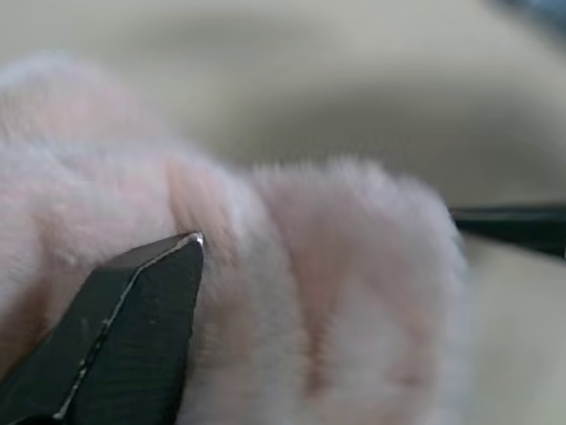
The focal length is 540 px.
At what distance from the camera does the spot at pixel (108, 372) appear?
65 millimetres
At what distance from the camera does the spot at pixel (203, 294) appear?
95 millimetres
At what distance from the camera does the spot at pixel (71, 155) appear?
102 millimetres
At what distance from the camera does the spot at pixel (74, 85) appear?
127 millimetres
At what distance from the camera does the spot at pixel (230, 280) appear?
96 millimetres
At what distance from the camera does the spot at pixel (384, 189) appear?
104 millimetres
